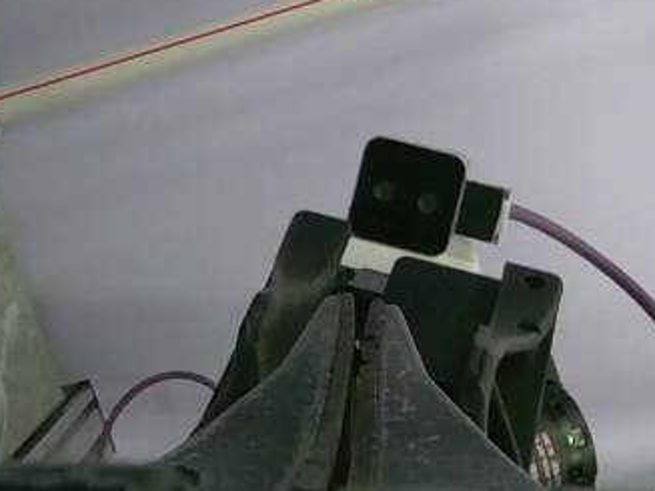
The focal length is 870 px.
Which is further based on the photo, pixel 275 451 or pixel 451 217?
pixel 451 217

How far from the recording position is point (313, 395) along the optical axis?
100 mm

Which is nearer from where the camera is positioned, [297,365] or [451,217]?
[297,365]

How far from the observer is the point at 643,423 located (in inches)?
33.71

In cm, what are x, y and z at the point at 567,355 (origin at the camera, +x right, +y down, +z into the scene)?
(23.7, 10.8, 83.7)

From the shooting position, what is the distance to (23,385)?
2.142 ft

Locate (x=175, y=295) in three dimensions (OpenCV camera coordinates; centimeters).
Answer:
(-13.1, 4.3, 77.2)

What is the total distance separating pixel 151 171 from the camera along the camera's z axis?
29.75 inches

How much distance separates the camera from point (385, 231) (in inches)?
12.35

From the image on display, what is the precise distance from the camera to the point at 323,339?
11.9 cm

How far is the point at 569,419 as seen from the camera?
35.7 cm

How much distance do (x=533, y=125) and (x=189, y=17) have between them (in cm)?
32.3

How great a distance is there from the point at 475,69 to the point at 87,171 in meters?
0.35

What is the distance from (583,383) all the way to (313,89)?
1.284ft

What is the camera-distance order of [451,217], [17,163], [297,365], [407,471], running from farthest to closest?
1. [17,163]
2. [451,217]
3. [297,365]
4. [407,471]

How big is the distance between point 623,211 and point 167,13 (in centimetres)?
45.9

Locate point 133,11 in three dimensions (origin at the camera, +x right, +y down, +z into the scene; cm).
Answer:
(-16.2, -19.8, 74.0)

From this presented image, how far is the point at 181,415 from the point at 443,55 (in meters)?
0.40

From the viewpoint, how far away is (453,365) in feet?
0.85

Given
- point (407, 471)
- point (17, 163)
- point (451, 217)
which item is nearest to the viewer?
point (407, 471)

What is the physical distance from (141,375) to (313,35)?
335 mm

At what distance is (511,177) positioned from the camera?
795mm

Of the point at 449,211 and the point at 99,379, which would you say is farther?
the point at 99,379
